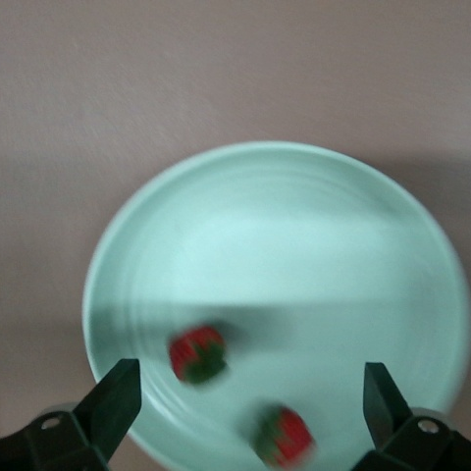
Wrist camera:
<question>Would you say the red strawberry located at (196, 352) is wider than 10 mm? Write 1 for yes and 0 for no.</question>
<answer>1</answer>
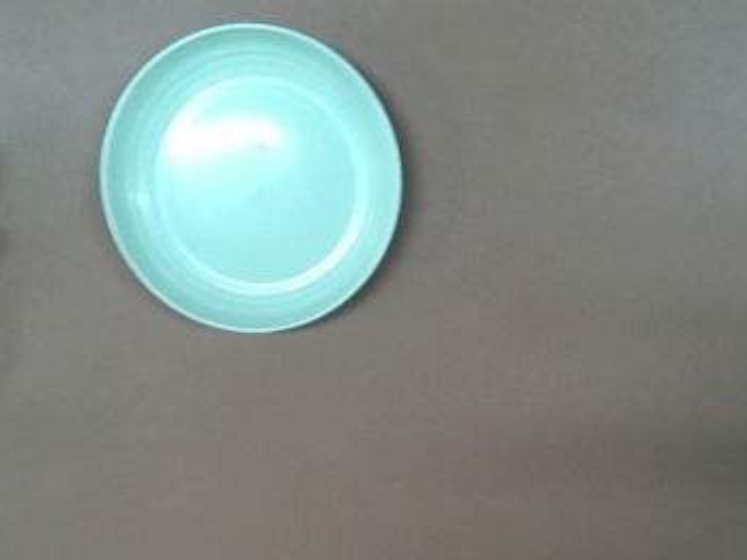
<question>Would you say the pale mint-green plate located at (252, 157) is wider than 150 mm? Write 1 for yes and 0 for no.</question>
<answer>1</answer>
